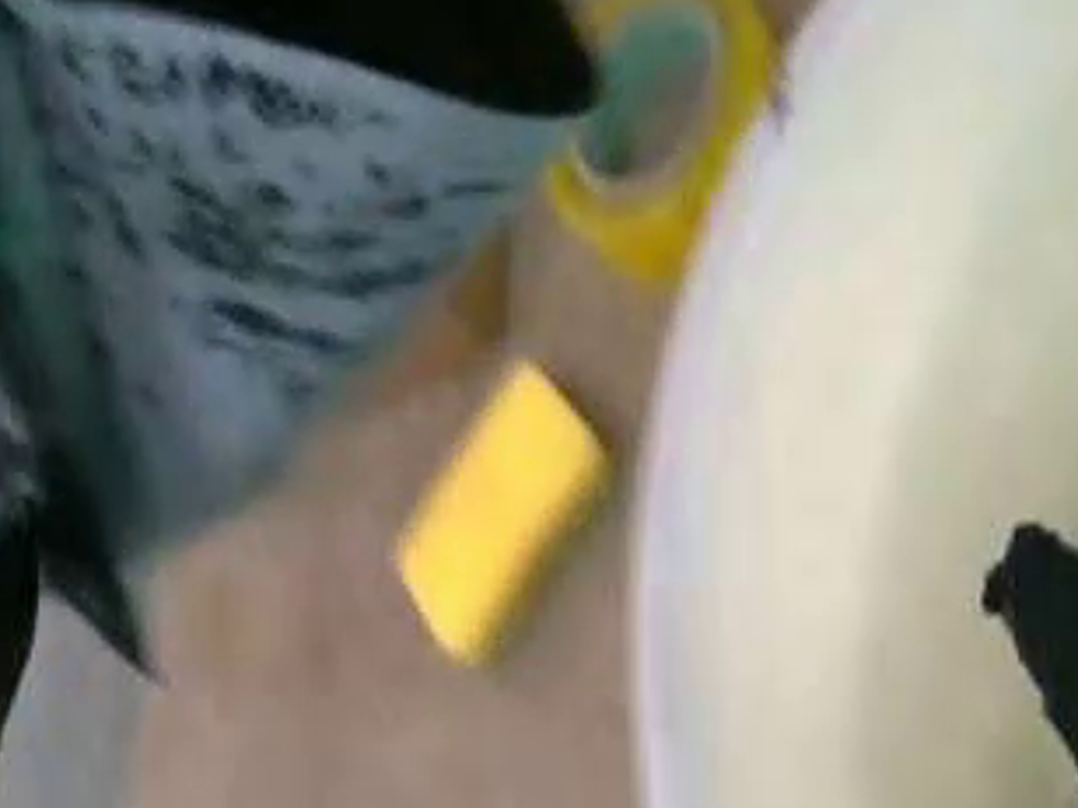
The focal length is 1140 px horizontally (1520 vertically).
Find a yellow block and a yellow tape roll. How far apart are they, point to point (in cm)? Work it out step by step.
Yellow block: pixel (502, 512), depth ≈ 56.5 cm
Yellow tape roll: pixel (663, 103), depth ≈ 57.7 cm
Gap in the image plane ≈ 17.6 cm
Depth gap = 57.7 - 56.5 = 1.2 cm
Total distance = √(gap in the image plane² + depth gap²) = √(17.6² + 1.2²) = 17.6 cm
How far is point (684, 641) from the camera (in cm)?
22.6
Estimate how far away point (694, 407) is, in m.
0.234
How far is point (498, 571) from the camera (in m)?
0.559
